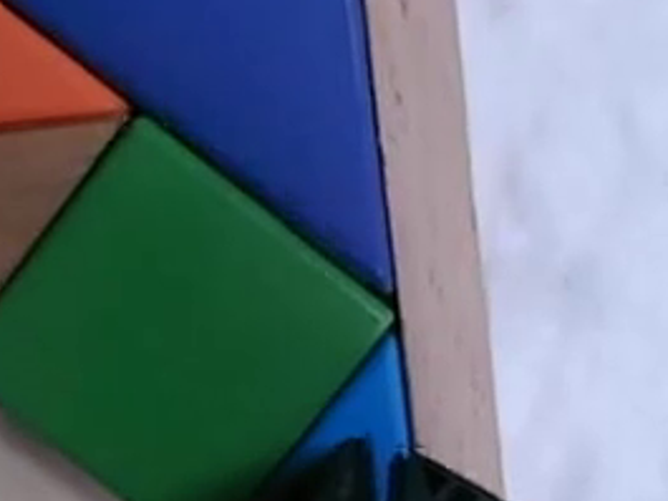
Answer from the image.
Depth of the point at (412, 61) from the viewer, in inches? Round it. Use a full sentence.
The point at (412, 61) appears at a camera distance of 5 inches.

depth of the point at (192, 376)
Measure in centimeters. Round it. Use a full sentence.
The point at (192, 376) lies at roughly 13 centimeters from the camera.

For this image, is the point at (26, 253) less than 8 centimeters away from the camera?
nope

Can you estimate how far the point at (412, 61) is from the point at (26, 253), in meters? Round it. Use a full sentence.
The Euclidean distance from the point at (26, 253) to the point at (412, 61) measures 0.05 meters.

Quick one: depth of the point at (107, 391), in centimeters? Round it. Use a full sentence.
From the lens, the point at (107, 391) is about 13 centimeters away.

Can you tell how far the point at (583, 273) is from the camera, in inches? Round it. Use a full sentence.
The point at (583, 273) appears at a camera distance of 5 inches.

